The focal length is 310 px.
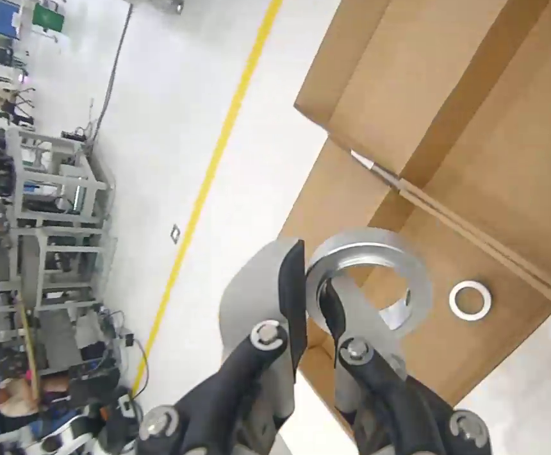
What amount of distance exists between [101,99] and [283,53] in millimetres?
2767

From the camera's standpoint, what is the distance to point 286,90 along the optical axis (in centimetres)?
164.8

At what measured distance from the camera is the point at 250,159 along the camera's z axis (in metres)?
1.815

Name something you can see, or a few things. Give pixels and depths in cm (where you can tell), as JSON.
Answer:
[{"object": "box", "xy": [362, 24], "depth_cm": 48.8}, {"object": "small washer", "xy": [458, 302], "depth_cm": 36.3}, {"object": "ring", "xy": [368, 243]}]

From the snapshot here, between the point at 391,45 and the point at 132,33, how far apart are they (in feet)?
11.217

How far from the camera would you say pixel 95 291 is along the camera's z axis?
357.4 centimetres

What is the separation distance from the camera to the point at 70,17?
15.734 feet

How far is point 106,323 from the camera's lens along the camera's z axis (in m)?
3.257

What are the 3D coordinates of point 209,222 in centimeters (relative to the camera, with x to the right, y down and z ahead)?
(-42.0, -2.6, 206.5)

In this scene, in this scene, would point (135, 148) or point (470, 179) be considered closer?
point (470, 179)

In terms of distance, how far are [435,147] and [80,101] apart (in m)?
4.805

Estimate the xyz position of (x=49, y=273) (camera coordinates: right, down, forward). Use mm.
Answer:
(-2449, 504, 3479)

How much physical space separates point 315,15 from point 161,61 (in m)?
1.580

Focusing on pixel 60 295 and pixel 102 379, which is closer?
pixel 102 379

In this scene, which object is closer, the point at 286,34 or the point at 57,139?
the point at 286,34

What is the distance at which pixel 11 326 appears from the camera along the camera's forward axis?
296.6 centimetres

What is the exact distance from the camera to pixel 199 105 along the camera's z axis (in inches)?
87.52

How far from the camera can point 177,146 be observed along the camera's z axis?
2.411 metres
